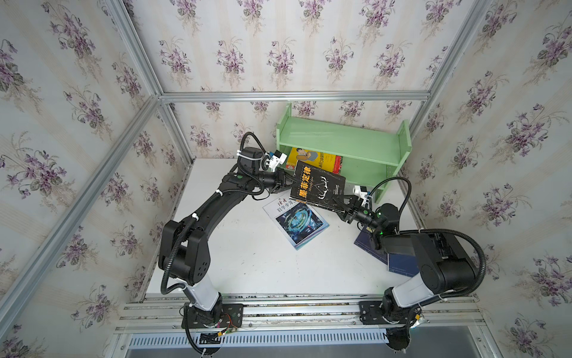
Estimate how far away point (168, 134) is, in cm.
107.3
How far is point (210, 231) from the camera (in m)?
0.51
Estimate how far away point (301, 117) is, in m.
1.11
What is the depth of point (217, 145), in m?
1.20
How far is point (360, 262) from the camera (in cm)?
87.3
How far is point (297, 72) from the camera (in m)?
0.96
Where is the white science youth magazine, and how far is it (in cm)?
(301, 224), 96.9 cm
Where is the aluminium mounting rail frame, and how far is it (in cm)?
(461, 314), 75.5 cm
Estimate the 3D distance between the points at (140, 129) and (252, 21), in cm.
58.2
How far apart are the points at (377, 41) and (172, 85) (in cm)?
90.0
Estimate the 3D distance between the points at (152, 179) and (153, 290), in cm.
44.1
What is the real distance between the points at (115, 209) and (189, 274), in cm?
48.0
